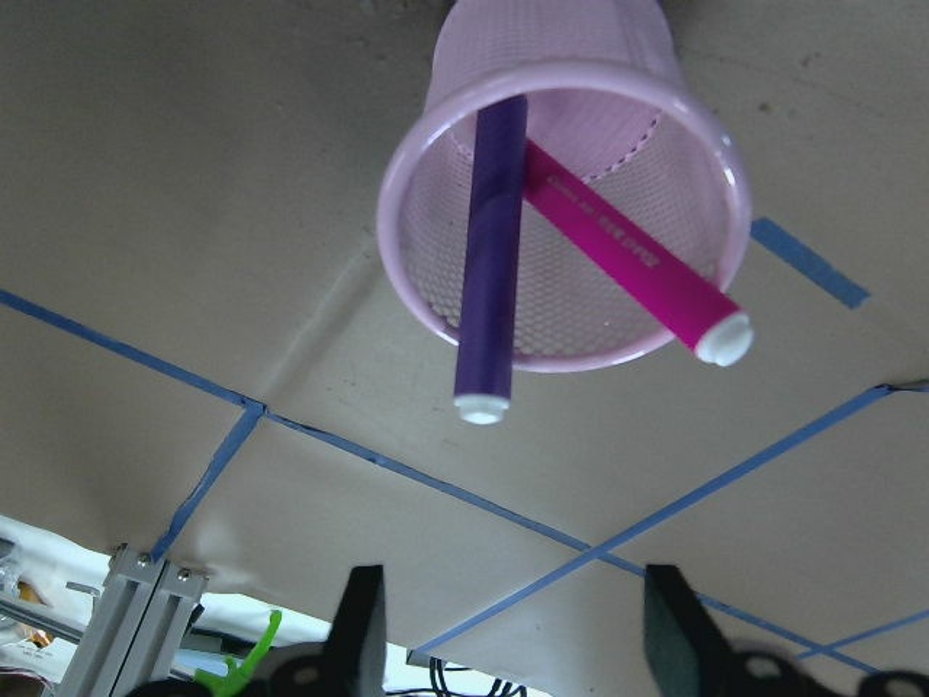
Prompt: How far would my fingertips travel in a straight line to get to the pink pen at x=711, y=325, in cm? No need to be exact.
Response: 8 cm away.

